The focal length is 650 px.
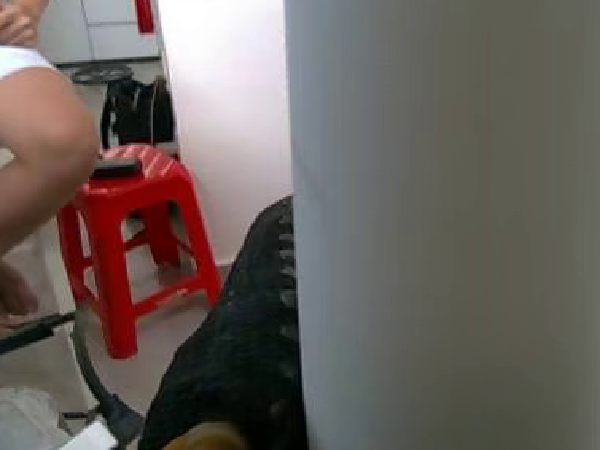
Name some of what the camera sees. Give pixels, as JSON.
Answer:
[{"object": "glossy red plastic stool", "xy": [147, 226]}]

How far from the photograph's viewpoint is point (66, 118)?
1097 millimetres

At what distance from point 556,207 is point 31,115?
44.05 inches

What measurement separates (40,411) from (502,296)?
1.088 feet

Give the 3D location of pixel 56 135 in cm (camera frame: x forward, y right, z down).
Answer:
(108.4, -39.4, -14.6)

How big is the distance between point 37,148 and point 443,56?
1.117 meters

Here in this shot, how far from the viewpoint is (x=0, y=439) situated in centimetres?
32.4

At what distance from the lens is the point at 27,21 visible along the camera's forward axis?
3.677 ft

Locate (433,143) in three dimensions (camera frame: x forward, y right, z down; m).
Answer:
(0.054, 0.012, -0.007)

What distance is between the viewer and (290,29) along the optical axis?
61mm

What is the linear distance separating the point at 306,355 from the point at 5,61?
1154 millimetres

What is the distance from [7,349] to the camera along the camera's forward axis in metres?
0.397

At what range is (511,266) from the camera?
5.7cm

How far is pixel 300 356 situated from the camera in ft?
0.204

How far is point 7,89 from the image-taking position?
3.469 feet
